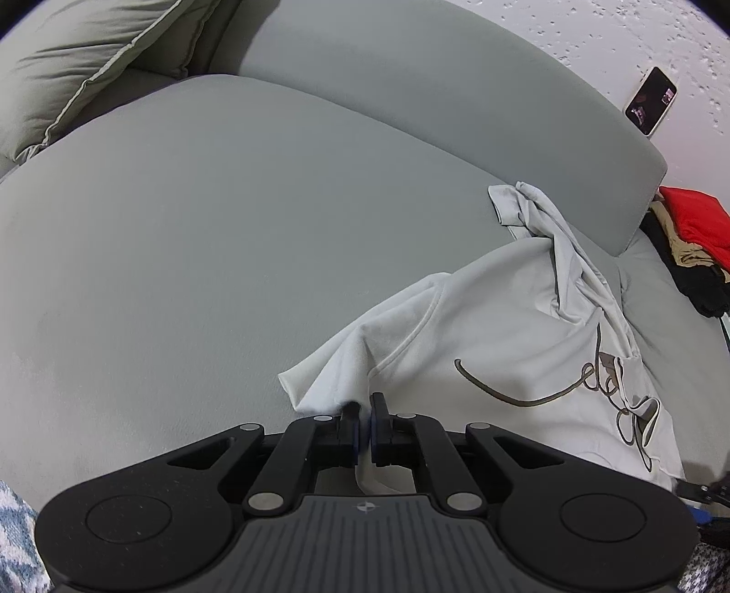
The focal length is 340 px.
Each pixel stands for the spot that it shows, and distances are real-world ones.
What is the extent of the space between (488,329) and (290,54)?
55.8cm

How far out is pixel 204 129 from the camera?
0.314 meters

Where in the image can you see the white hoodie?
[525, 347]

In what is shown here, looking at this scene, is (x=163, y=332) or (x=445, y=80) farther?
(x=445, y=80)

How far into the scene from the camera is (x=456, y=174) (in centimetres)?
42.5

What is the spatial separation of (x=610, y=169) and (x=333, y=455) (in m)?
0.649

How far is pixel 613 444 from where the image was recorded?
200mm

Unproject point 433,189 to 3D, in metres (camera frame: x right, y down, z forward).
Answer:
(0.077, -0.157, 0.374)

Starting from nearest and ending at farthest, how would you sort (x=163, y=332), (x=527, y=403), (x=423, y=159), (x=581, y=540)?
(x=581, y=540), (x=163, y=332), (x=527, y=403), (x=423, y=159)

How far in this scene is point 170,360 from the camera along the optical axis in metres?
0.168

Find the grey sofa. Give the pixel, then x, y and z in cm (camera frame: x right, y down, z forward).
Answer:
(205,251), at (-11.6, -5.1, 22.0)

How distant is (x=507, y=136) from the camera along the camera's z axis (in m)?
0.464

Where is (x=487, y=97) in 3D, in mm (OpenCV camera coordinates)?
(194, -365, 437)

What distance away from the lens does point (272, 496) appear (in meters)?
0.061

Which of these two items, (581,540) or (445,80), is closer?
(581,540)

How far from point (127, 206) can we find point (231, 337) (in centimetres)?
16.1

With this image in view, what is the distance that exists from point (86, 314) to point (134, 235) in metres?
0.077

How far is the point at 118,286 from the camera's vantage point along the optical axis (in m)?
0.179

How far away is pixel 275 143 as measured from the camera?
1.094ft
